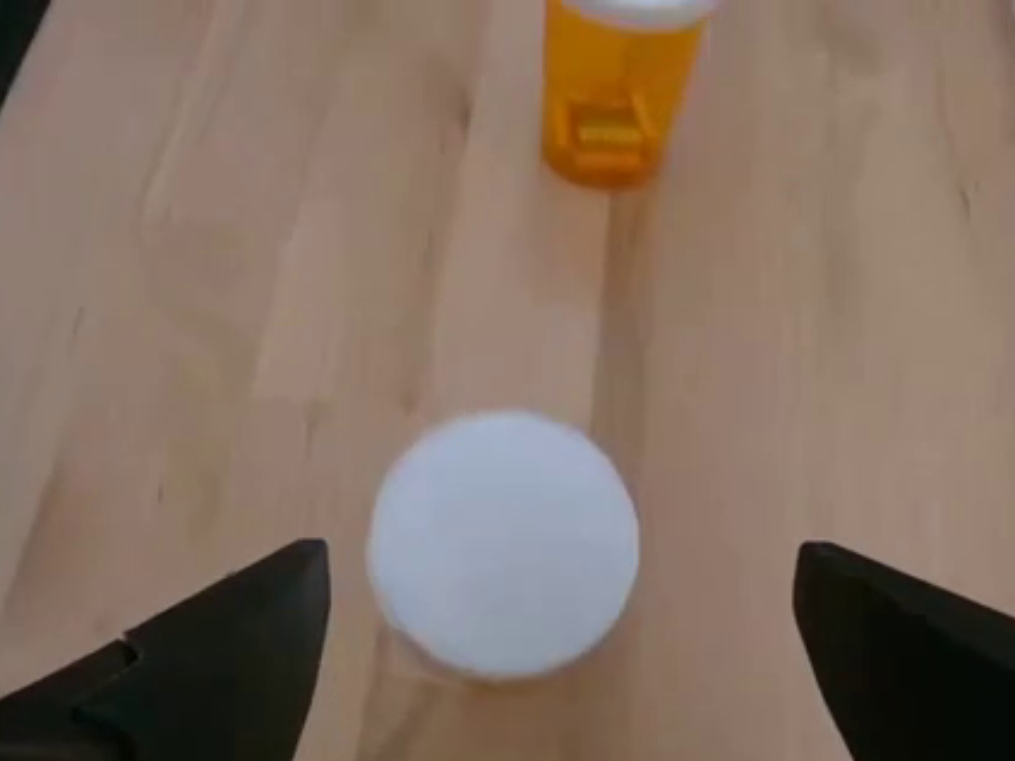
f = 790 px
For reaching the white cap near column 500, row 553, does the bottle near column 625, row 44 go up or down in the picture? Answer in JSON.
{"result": "down"}

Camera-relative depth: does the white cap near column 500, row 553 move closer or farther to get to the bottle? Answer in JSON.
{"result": "farther"}

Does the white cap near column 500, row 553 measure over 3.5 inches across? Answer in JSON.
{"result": false}

